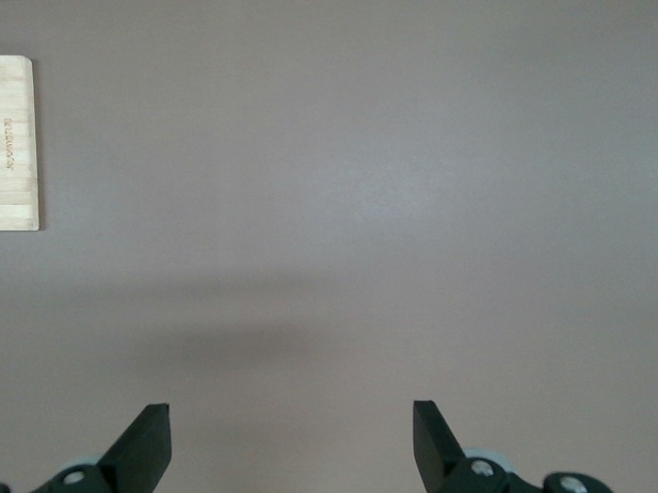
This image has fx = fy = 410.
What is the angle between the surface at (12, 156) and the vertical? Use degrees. 88
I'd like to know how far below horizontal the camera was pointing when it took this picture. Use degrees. 87
